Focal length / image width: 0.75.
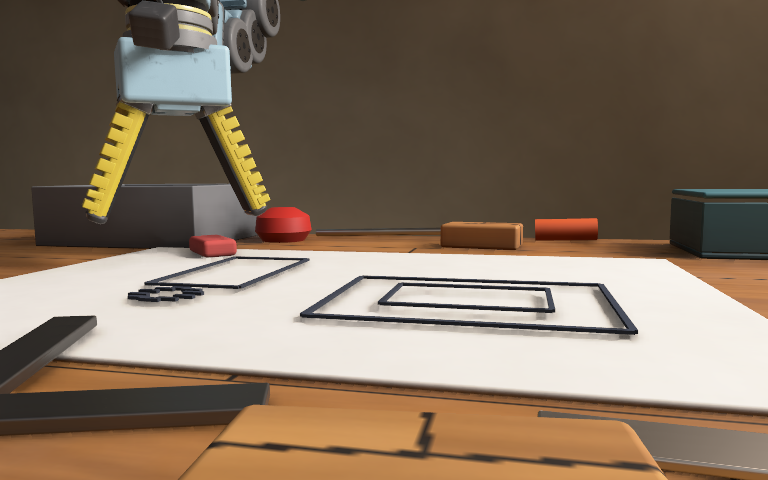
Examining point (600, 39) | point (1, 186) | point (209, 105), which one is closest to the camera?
point (209, 105)

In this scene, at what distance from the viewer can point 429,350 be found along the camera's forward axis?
21.7 centimetres

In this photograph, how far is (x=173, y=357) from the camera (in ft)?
0.69

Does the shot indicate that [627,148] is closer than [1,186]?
Yes

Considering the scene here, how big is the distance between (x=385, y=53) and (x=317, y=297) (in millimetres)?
1928

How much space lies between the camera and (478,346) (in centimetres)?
22.1

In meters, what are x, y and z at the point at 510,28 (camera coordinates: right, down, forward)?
(0.437, -0.731, 1.995)

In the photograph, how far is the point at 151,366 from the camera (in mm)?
206

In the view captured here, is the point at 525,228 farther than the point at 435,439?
Yes

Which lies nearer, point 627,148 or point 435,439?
point 435,439

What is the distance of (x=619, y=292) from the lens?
31.9 cm

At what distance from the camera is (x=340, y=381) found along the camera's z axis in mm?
190

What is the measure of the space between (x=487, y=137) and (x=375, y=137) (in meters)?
0.41

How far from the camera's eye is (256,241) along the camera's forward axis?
608mm

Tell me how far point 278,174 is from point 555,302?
2.04 meters

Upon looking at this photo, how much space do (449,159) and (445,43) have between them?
0.41 meters

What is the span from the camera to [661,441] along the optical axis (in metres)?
0.14

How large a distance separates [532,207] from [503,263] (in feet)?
5.52

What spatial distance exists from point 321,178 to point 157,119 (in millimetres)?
738

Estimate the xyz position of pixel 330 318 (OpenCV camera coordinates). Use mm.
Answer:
(-24, 35, 257)

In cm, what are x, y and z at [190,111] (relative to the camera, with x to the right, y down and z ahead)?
(-15.0, -10.0, 44.8)

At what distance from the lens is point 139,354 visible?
0.21 metres

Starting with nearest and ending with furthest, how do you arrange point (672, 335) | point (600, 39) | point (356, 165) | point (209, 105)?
point (672, 335), point (209, 105), point (600, 39), point (356, 165)
